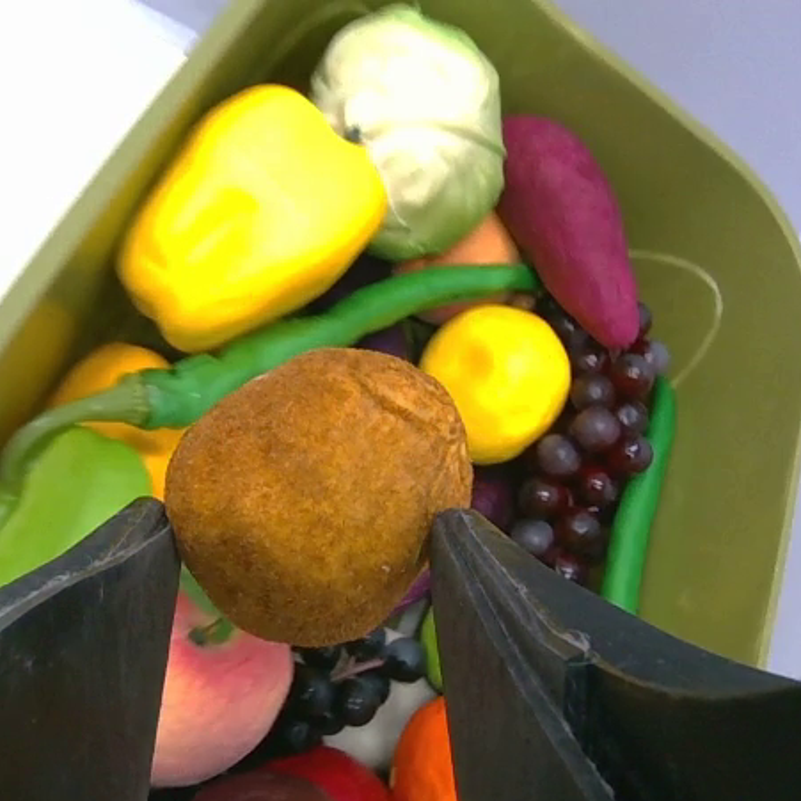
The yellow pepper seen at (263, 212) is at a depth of 24.9 cm.
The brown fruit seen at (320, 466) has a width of 4.5 cm.
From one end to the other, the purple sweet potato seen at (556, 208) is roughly 11.5 cm.
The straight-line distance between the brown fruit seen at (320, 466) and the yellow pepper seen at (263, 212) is 14.5 cm.
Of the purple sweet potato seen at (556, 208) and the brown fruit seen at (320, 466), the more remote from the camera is the purple sweet potato.
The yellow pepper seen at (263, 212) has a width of 8.8 cm.
